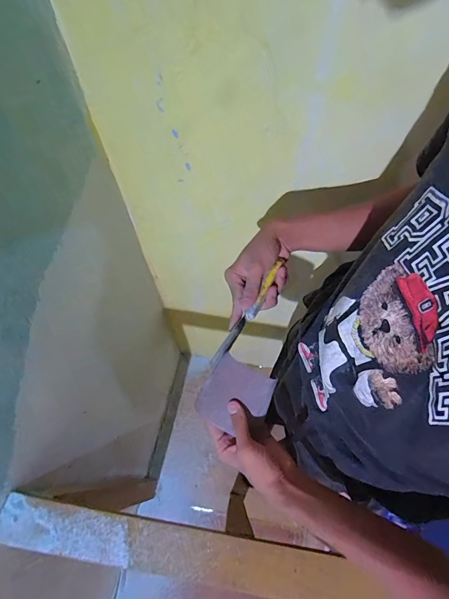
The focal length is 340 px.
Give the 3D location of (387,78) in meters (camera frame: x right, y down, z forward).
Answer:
(0.198, -0.265, 0.406)

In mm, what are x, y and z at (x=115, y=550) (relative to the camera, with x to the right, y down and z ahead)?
(-149, 351, 470)

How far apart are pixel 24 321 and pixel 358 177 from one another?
0.544 m

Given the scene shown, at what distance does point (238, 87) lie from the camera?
46.5 cm

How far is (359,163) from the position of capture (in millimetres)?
513

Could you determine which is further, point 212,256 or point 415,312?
point 212,256

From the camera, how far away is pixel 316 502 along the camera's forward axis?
0.378 metres

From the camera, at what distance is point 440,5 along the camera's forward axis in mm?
343

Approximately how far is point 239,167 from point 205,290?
0.458 metres

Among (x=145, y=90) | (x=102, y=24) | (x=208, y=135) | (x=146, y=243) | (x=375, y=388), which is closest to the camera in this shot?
(x=375, y=388)

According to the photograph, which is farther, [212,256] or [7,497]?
[212,256]

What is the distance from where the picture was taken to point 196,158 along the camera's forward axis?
1.919 feet

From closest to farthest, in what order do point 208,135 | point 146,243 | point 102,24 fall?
point 102,24
point 208,135
point 146,243

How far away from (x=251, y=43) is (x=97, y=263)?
0.575 m

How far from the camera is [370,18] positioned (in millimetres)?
365

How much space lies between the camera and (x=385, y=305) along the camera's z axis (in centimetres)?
28.4

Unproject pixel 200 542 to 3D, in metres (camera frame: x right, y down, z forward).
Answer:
(-0.032, 0.344, 0.469)

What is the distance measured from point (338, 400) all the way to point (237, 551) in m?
0.283

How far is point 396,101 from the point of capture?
1.405 ft

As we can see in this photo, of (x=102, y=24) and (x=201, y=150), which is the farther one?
(x=201, y=150)

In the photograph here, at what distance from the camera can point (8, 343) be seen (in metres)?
0.469

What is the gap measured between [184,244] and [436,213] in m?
0.677

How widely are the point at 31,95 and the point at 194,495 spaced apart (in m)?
1.318
